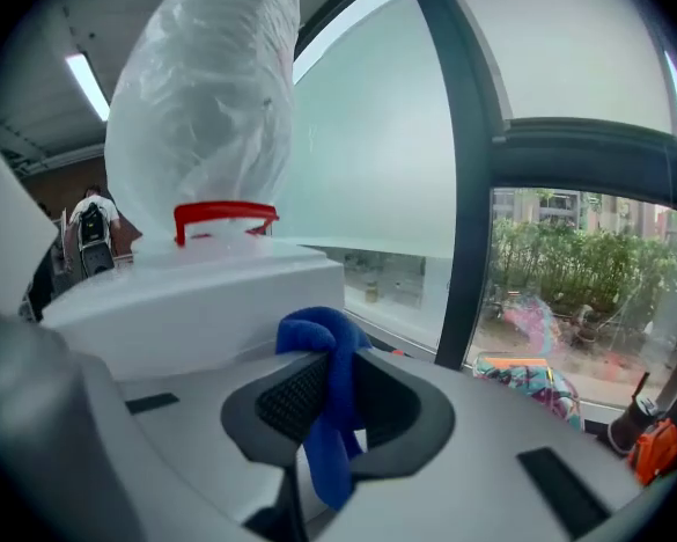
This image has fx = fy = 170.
The camera is separated from the point at column 315, row 273 by 16 cm.
The camera is separated from the point at column 391, row 146 by 55 cm.
The camera is separated from the point at column 243, row 137 by 10 cm.
The camera is separated from the point at column 409, row 327 by 75 cm.
The camera is separated from the point at column 494, row 277 by 37 cm.
The camera is separated from the point at column 469, row 284 by 35 cm.
